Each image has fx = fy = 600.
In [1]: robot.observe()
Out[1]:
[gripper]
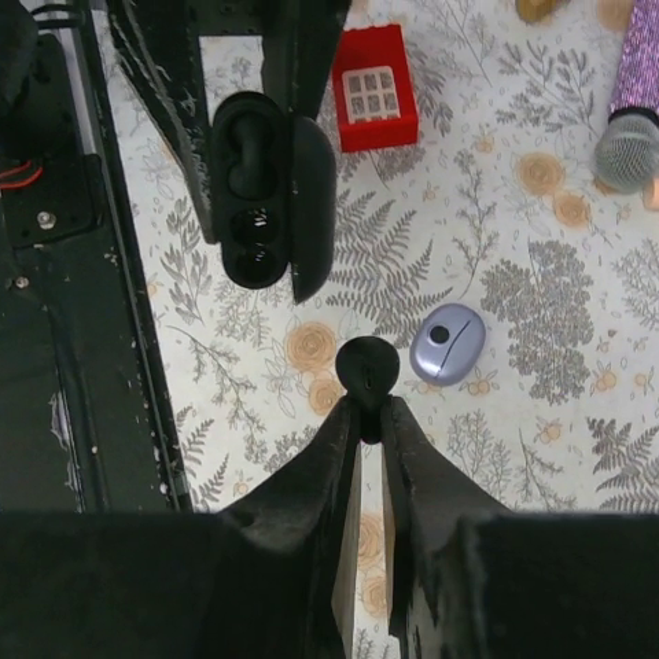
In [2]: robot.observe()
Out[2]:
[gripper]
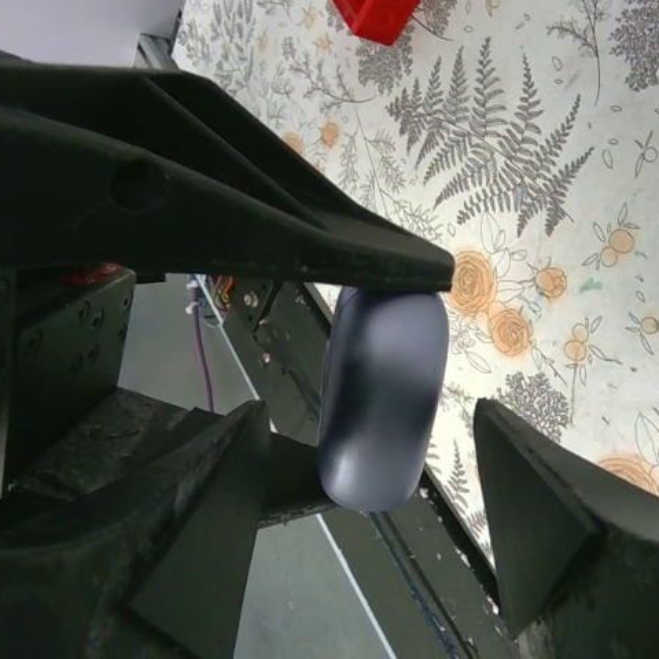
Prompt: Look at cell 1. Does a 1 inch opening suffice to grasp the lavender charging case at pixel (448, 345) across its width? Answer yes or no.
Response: no

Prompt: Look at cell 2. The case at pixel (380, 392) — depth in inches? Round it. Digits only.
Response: 5

